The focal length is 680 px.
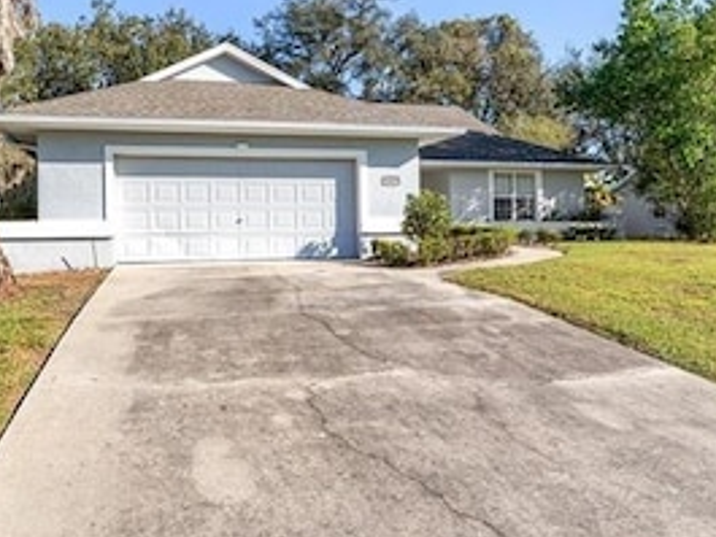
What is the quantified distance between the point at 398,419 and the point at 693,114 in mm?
17558

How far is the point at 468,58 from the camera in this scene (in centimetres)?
3727

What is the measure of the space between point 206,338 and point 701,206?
17.2m

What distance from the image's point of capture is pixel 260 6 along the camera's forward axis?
37039mm

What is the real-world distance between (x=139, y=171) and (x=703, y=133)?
15.2 meters

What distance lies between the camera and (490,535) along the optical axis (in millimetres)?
3746

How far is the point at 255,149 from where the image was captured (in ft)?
45.8

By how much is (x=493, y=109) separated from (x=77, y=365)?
1397 inches

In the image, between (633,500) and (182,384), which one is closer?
(633,500)

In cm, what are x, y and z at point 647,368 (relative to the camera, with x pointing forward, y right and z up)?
(681, 276, -95)

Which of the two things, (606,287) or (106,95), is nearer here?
(606,287)

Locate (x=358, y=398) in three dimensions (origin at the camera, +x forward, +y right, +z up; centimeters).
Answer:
(577, -3, -108)

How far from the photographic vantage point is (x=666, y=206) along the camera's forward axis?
21.3 metres

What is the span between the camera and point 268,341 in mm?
7396

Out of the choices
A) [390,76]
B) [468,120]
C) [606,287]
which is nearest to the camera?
[606,287]

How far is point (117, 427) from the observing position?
195 inches

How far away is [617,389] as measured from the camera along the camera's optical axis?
20.3ft

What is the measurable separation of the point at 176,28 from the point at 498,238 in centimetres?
2682

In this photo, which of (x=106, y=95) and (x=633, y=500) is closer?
(x=633, y=500)

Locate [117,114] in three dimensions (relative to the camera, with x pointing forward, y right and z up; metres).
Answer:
(12.74, -4.71, 3.01)

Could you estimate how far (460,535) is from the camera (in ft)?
12.2

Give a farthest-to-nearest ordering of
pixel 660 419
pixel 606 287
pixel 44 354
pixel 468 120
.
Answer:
pixel 468 120, pixel 606 287, pixel 44 354, pixel 660 419

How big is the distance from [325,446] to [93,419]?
1.80 m
